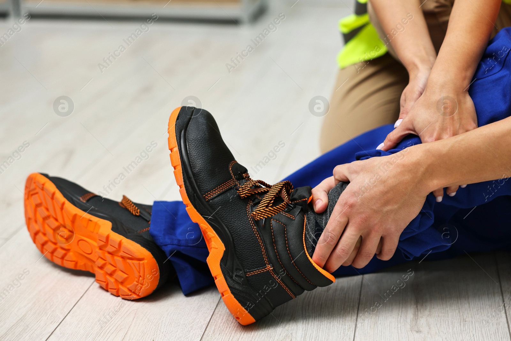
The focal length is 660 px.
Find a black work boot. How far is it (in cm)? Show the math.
Position in the image: (241, 220)
Opposite edges: (177, 108), (289, 300)
Size in pixels = sqrt((289 - 177)^2 + (300 - 108)^2) = 222 px
Actual size ≈ 28.8 cm
Depth = focal length * actual size / size in pixels = 660 * 28.8 / 222 = 85.6 cm
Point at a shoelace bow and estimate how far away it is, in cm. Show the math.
Position in the image: (268, 197)
Opposite edges: (237, 189), (291, 202)
Size in pixels = sqrt((291 - 237)^2 + (202 - 189)^2) = 56 px
Actual size ≈ 7.2 cm
Depth = focal length * actual size / size in pixels = 660 * 7.2 / 56 = 84.9 cm
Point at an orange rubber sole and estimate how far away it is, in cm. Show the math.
Position in the image: (206, 232)
Opposite edges: (171, 114), (242, 324)
Size in pixels = sqrt((242 - 171)^2 + (324 - 114)^2) = 222 px
Actual size ≈ 28.7 cm
Depth = focal length * actual size / size in pixels = 660 * 28.7 / 222 = 85.3 cm
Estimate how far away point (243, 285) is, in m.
0.843
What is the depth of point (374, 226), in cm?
80.3
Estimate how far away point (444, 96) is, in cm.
84.0
